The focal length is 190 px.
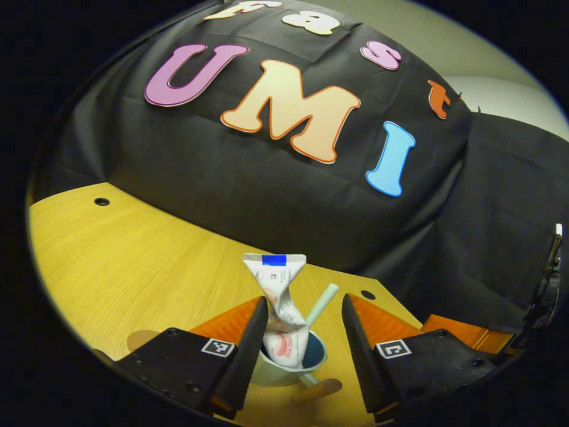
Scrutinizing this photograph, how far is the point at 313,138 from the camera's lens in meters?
0.49

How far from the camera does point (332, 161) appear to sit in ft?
1.70

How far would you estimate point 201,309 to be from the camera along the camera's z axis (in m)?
0.24

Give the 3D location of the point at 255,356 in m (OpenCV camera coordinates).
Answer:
(-0.023, 0.102, 0.086)

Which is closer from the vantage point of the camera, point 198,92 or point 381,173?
point 198,92

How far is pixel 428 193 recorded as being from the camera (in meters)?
0.56

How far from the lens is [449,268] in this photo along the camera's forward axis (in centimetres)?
48.0

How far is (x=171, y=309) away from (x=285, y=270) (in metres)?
0.21

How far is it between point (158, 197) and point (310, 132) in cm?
49.5

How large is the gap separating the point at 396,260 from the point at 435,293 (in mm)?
246

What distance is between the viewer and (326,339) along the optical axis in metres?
0.25

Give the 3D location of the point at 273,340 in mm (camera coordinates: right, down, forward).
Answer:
(-14, 120, 126)

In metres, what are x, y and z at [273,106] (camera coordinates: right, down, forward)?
(-0.041, -0.335, 0.449)

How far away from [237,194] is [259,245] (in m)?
0.19

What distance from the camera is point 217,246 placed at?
46.4 cm

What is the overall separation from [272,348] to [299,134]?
52.6 cm

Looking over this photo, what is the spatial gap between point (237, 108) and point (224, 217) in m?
0.35

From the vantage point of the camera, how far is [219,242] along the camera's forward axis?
1.616 feet

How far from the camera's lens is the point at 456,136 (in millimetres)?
483

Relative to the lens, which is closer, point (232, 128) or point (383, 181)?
point (232, 128)

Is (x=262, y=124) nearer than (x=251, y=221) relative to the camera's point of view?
Yes
